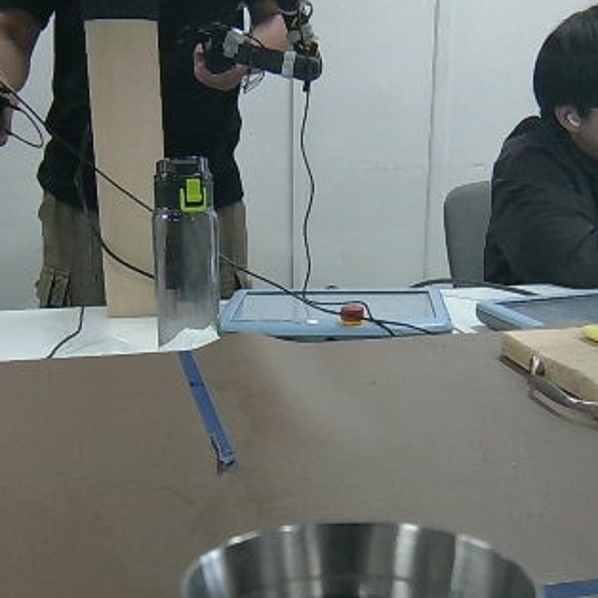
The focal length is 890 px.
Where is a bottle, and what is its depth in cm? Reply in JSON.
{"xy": [183, 218], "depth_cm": 89.9}
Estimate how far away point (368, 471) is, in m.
0.466
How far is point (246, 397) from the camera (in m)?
0.585
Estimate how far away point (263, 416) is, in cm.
54.9
